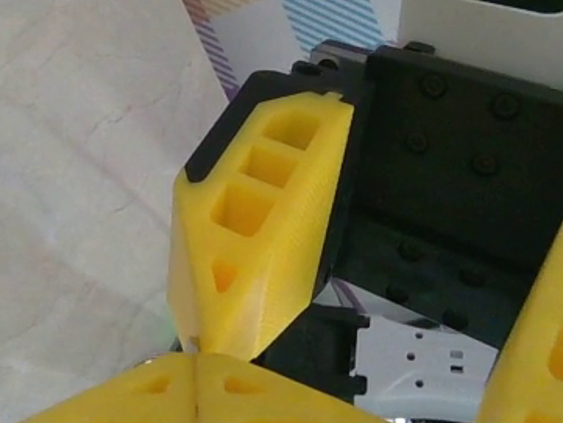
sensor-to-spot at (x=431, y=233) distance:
16.5cm.
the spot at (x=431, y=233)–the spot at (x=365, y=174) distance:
2.2cm.
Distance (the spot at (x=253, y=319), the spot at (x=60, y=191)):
33.9cm.
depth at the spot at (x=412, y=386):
44.1cm.
